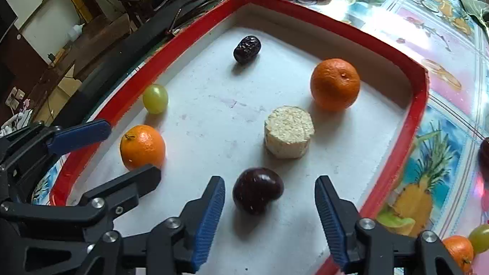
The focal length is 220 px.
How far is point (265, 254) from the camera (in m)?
0.12
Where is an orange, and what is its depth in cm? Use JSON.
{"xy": [335, 82], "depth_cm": 13.3}
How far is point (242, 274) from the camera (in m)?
0.11
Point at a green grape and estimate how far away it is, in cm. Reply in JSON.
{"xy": [154, 96], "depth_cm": 16.1}
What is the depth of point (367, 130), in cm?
14.9
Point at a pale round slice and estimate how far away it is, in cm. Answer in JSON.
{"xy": [289, 129], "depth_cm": 13.1}
